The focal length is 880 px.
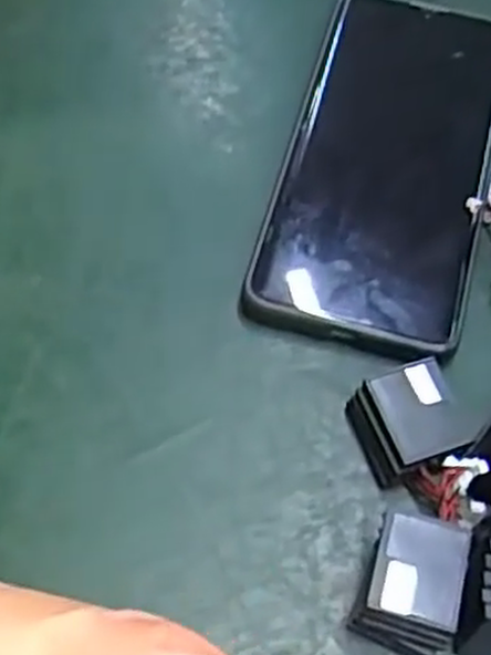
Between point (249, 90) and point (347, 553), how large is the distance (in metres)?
0.192

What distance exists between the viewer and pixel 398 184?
331 millimetres

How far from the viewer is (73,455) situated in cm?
28.0

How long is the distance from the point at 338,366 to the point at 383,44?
0.143 meters

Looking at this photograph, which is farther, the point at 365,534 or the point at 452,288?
the point at 452,288

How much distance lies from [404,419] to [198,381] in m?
0.071

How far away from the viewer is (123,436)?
28.4 centimetres

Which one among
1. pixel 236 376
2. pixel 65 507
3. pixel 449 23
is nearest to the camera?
pixel 65 507

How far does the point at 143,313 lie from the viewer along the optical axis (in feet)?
1.028

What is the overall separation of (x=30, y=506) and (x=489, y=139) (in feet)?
0.714

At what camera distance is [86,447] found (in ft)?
0.925

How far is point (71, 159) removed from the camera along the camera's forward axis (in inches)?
13.69

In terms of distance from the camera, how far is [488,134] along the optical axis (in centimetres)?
34.4

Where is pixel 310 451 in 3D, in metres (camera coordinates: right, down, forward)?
(0.021, 0.041, 0.287)

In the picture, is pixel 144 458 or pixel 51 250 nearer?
pixel 144 458

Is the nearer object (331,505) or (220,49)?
(331,505)

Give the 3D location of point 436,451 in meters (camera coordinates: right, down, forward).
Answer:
(0.059, 0.038, 0.272)

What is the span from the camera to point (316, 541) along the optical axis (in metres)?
0.273

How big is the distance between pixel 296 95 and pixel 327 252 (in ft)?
0.250

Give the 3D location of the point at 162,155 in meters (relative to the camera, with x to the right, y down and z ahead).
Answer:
(-0.033, -0.067, 0.348)

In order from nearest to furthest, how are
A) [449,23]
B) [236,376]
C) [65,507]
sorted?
[65,507]
[236,376]
[449,23]

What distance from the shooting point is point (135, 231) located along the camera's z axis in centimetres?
32.9
